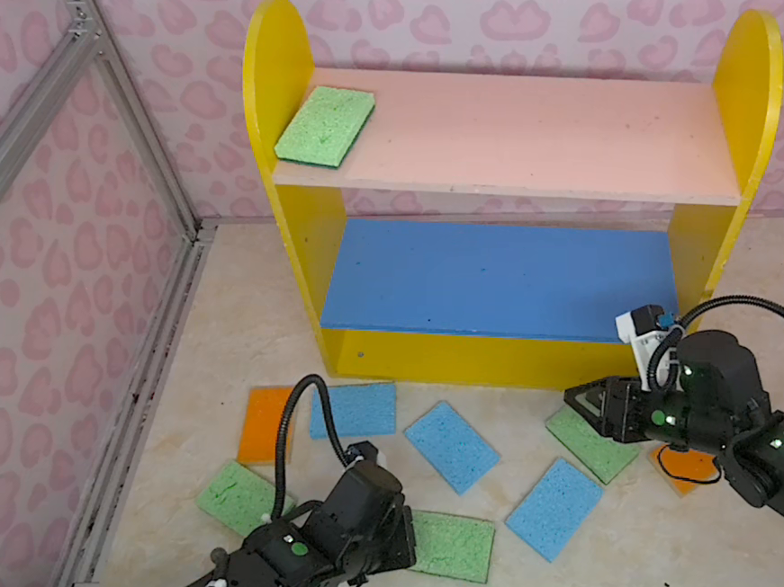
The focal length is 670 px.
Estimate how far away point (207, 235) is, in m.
1.24
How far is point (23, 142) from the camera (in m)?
0.79
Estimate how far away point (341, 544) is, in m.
0.65
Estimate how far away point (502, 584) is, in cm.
83.3
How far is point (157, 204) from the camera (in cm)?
118.3
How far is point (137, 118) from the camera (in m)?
1.06
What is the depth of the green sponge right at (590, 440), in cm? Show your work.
Real size: about 12.0 cm
Edges: (556, 410), (624, 469)
Size in pixels = sqrt((624 - 556)^2 + (469 - 410)^2) = 90 px
Distance from the camera = focal length * real size / size in pixels = 670 * 12.0 / 90 = 89.3 cm
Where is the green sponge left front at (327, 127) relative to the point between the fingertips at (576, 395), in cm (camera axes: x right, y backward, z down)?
-28.0, 7.4, -30.3
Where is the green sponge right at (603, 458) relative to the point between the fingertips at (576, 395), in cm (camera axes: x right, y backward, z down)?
5.4, -11.5, 10.6
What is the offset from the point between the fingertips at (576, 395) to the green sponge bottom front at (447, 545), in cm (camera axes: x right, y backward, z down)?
-15.5, -4.2, 19.6
